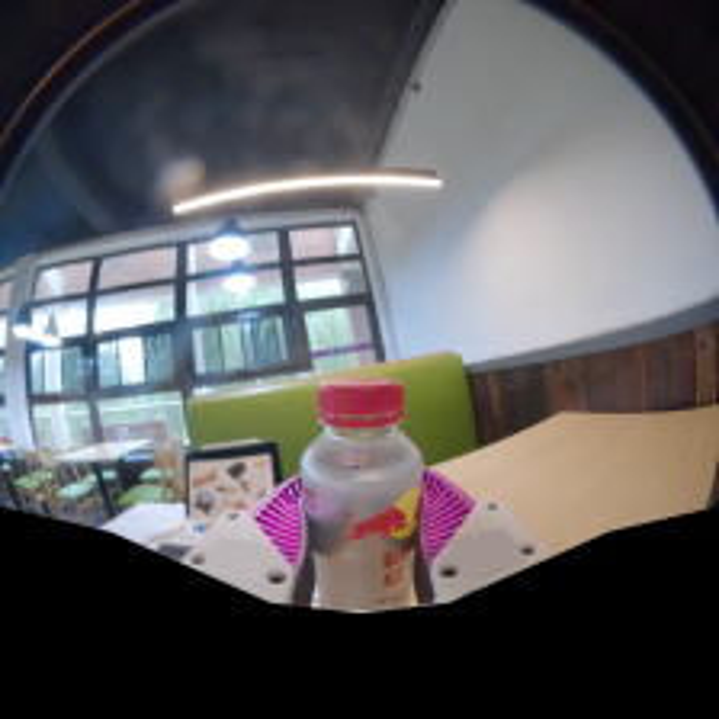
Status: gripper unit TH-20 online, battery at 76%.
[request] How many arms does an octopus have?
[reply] An octopus has eight arms.
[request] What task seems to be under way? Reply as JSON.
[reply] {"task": "gripping a bottle"}
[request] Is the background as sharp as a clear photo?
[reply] No, it's rather blurry
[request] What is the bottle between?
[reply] The bottle is between the two gripper fingers with purple ribbed pads.
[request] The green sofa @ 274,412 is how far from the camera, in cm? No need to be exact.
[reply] Roughly 111 cm.
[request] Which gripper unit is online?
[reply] The gripper unit online is TH-20.
